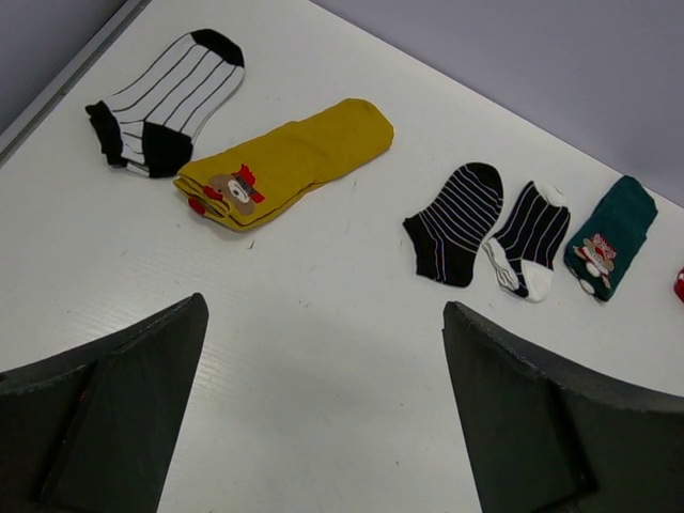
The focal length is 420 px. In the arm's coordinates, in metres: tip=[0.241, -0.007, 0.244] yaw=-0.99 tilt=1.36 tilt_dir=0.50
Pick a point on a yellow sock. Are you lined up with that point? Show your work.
Yellow sock: at (248, 184)
Where the gripper would land if it went straight down: (230, 397)
Error right in the image ≈ -0.010 m (measured parallel to the ground, though from here the point appears right of the landing spot)
Error up in the image ≈ 0.203 m
Image right, in the arm's axes = (cos(yaw), sin(yaw)) = (cos(-0.99), sin(-0.99)) = (0.549, -0.836)
Image up, in the arm's axes = (-sin(yaw), cos(yaw)) = (0.836, 0.549)
Move = error right × image right + error up × image up = -0.010 × (0.549, -0.836) + 0.203 × (0.836, 0.549) = (0.164, 0.120) m
New position = tip + move = (0.241, -0.007) + (0.164, 0.120) = (0.405, 0.113) m
Distance to move = √(0.164² + 0.120²) = 0.203 m
Lined up (within 0.02 m)? 0.203 ≥ 0.02, so no
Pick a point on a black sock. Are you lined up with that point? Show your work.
Black sock: at (447, 232)
Where the gripper would land if it went straight down: (230, 397)
Error right in the image ≈ 0.224 m
Error up in the image ≈ 0.200 m
Image right, in the arm's axes = (cos(yaw), sin(yaw)) = (cos(-0.99), sin(-0.99)) = (0.549, -0.836)
Image up, in the arm's axes = (-sin(yaw), cos(yaw)) = (0.836, 0.549)
Move = error right × image right + error up × image up = 0.224 × (0.549, -0.836) + 0.200 × (0.836, 0.549) = (0.290, -0.077) m
New position = tip + move = (0.241, -0.007) + (0.290, -0.077) = (0.531, -0.084) m
Distance to move = √(0.290² + (-0.077)²) = 0.300 m
Lined up (within 0.02 m)? 0.300 ≥ 0.02, so no
